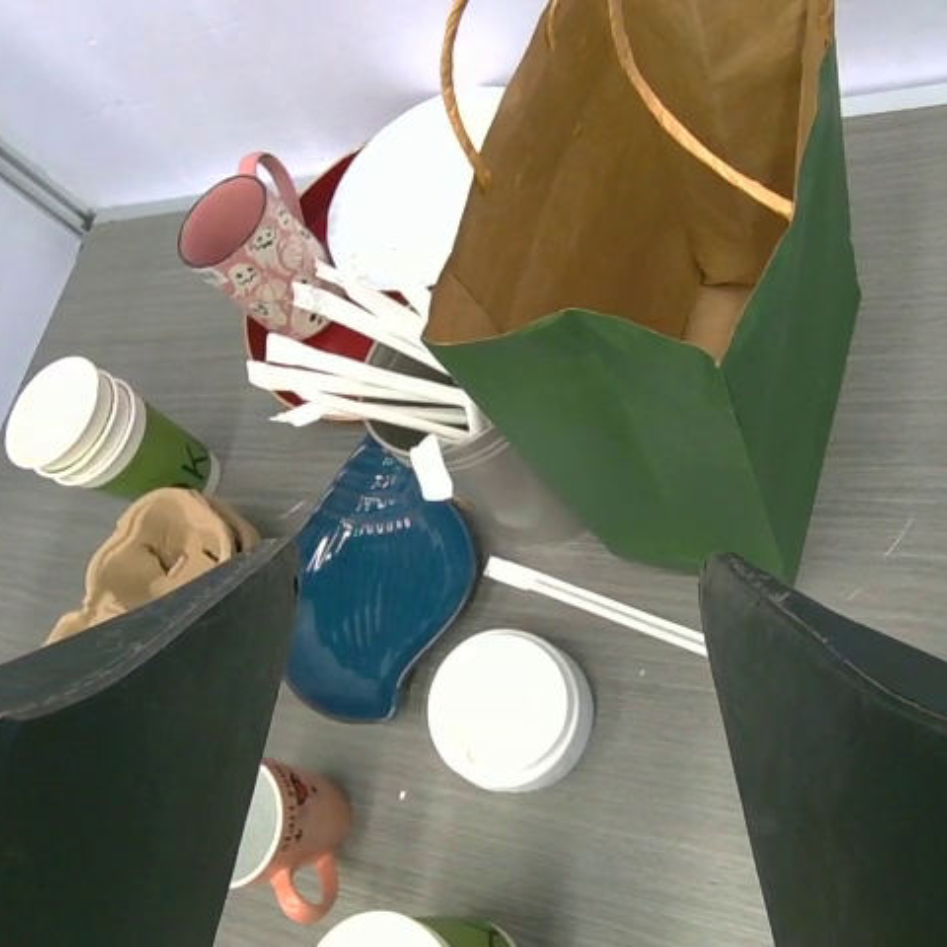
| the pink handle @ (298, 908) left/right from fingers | left: 11 centimeters |
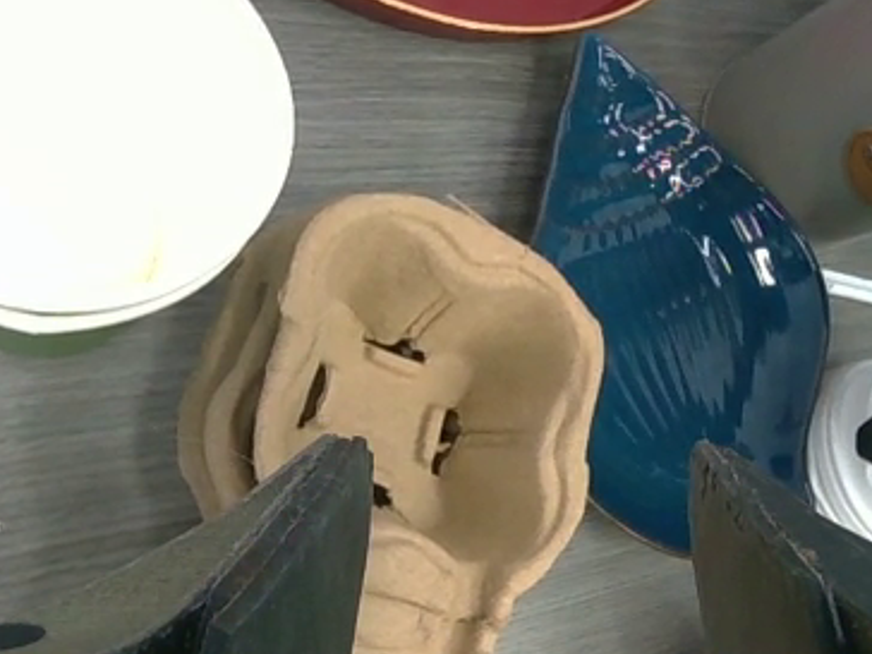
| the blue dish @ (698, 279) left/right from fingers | right: 7 centimeters |
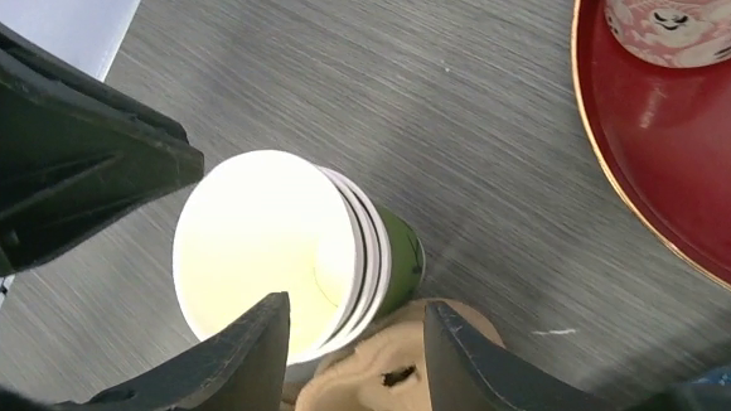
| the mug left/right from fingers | right: 13 centimeters |
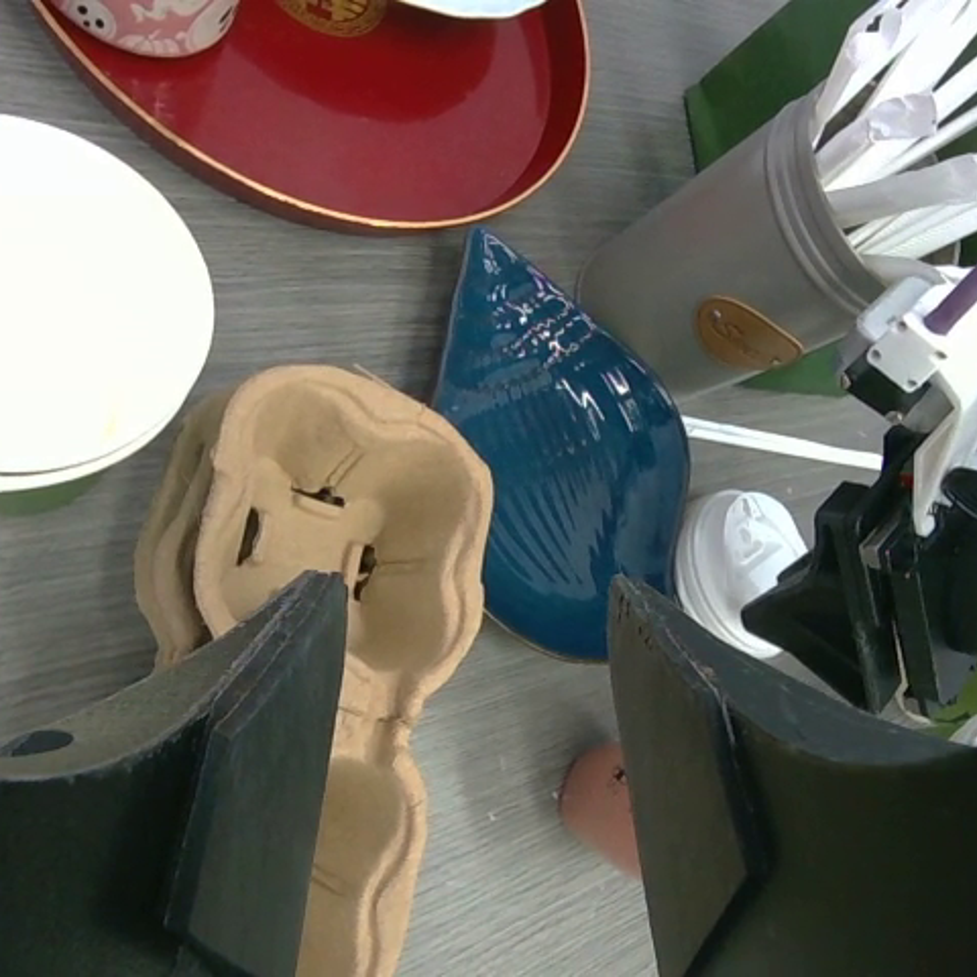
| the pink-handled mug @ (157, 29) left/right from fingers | left: 13 centimeters |
